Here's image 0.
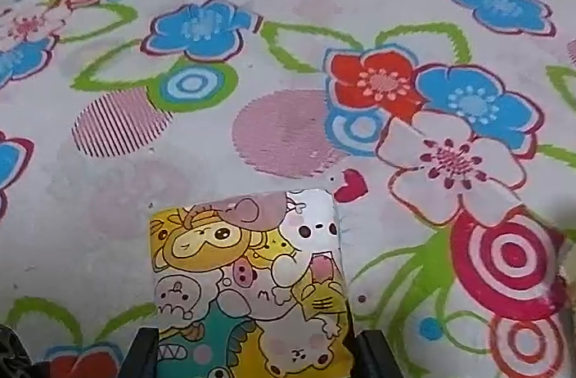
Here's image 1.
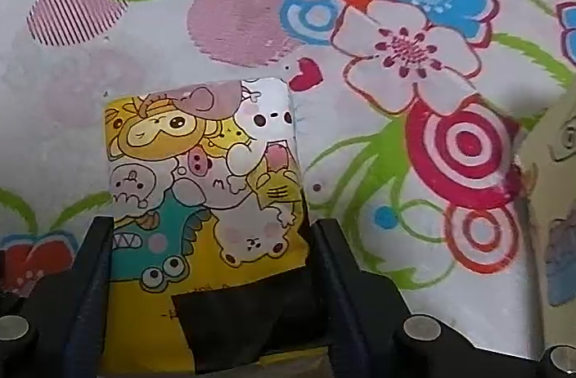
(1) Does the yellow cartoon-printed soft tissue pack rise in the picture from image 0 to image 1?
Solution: Yes.
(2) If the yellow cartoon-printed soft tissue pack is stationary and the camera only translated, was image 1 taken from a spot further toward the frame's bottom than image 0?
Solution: Yes.
